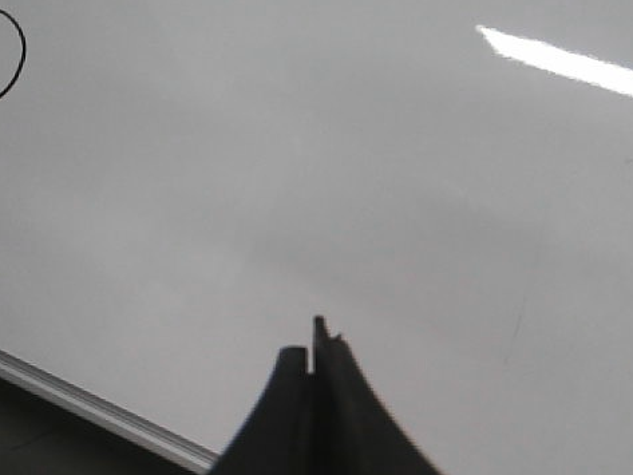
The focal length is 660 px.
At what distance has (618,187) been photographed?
316mm

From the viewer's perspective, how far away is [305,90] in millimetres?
346

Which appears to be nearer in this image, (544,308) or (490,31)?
(490,31)

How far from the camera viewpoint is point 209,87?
360 millimetres

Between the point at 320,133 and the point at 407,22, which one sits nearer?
the point at 407,22

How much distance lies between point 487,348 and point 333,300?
0.278 ft

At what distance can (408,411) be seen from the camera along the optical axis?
36.9 cm

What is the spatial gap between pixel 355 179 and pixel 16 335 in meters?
0.25

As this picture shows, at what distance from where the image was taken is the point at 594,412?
342 mm

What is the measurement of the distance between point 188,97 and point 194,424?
0.20 metres

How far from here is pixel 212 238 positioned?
379mm

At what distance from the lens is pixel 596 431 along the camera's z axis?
344 millimetres

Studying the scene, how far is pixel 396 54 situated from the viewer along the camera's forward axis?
1.082 ft

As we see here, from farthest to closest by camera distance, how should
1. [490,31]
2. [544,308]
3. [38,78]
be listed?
1. [38,78]
2. [544,308]
3. [490,31]

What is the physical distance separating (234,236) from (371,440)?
0.981 ft

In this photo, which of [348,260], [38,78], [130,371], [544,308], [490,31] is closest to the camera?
[490,31]

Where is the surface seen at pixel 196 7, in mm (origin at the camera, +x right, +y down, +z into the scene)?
(-65, -125, 353)

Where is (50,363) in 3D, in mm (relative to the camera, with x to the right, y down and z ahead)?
(-173, 82, 431)

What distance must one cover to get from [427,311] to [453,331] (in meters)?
0.02

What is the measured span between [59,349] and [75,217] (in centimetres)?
9.0

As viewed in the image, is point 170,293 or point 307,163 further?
point 170,293

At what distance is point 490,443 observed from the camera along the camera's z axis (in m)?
0.36

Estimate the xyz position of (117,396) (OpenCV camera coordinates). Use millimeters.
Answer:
(-127, 101, 422)
